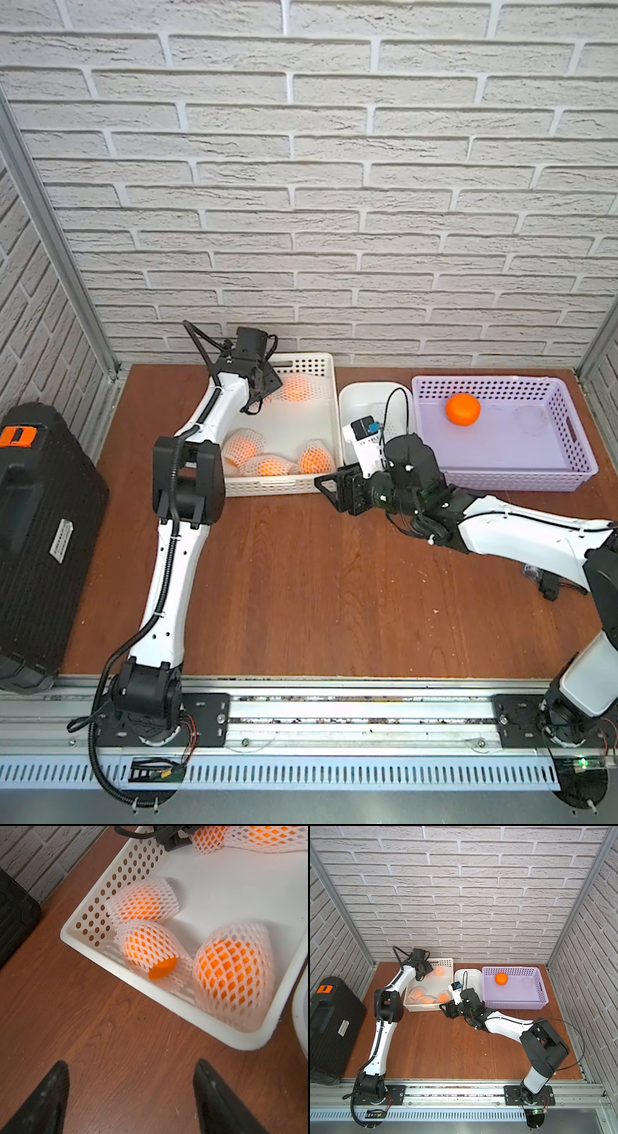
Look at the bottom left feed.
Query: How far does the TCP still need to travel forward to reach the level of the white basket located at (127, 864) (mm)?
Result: Around 293mm forward.
